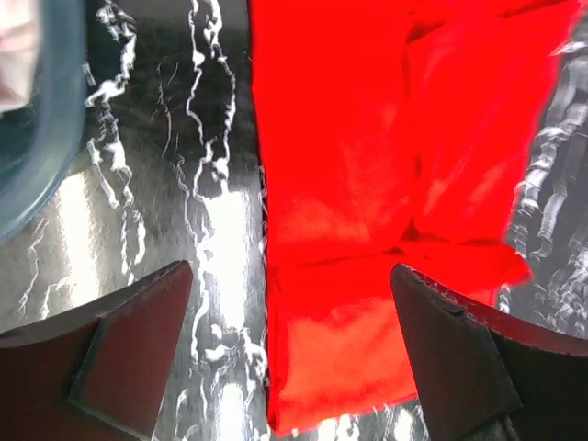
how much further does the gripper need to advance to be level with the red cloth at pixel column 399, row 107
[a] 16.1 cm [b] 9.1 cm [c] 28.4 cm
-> [a] 16.1 cm
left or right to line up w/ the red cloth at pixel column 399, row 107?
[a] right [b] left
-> [a] right
